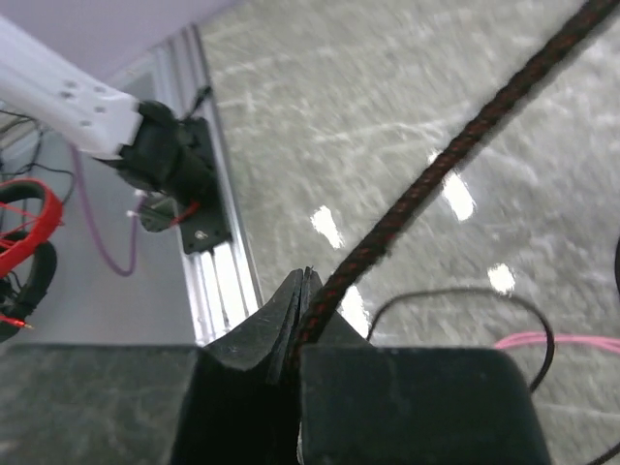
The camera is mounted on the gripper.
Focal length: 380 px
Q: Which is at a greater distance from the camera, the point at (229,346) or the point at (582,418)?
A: The point at (582,418)
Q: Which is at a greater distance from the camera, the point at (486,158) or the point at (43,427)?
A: The point at (486,158)
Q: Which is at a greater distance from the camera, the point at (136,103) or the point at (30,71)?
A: The point at (136,103)
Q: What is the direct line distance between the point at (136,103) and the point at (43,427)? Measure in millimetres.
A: About 412 mm
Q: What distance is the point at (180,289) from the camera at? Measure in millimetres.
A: About 485 mm
